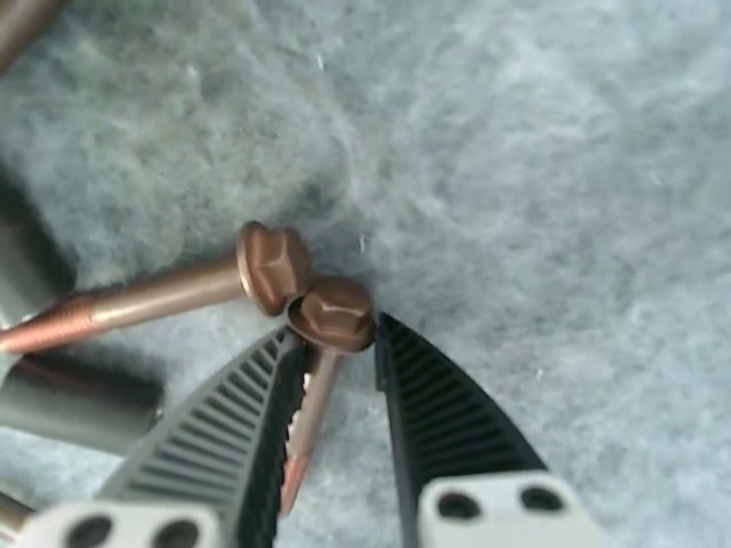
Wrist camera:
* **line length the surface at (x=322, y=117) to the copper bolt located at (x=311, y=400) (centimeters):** 6.9
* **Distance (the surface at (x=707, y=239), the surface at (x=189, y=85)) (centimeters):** 13.1
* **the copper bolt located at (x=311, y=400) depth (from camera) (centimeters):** 12.9
